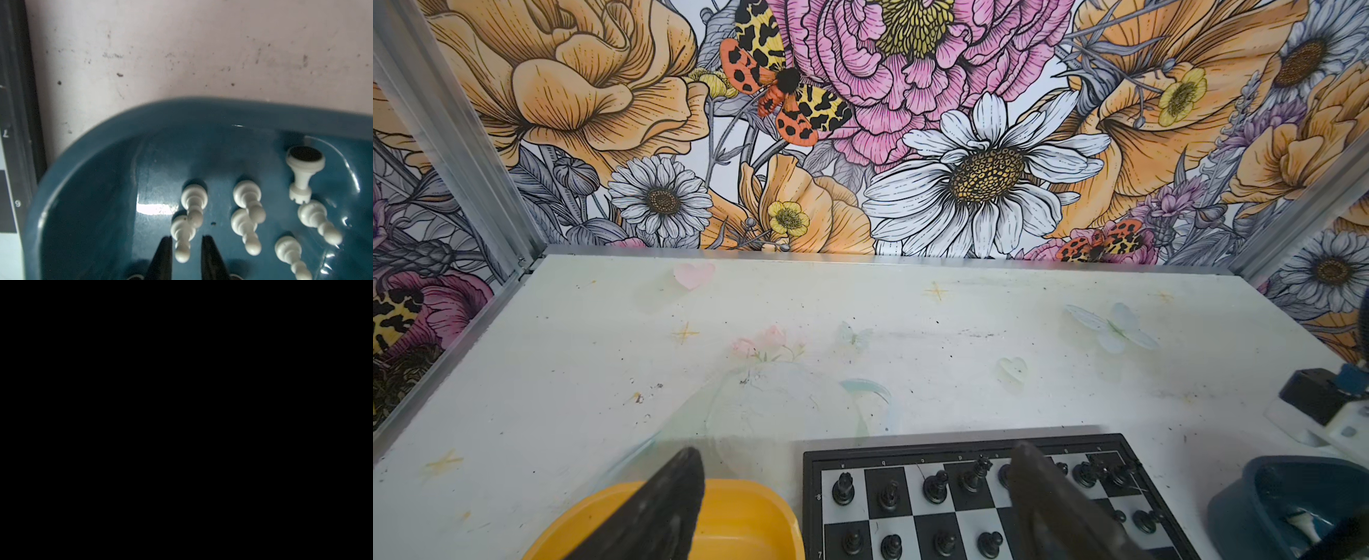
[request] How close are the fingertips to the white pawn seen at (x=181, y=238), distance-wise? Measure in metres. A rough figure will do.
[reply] 0.02
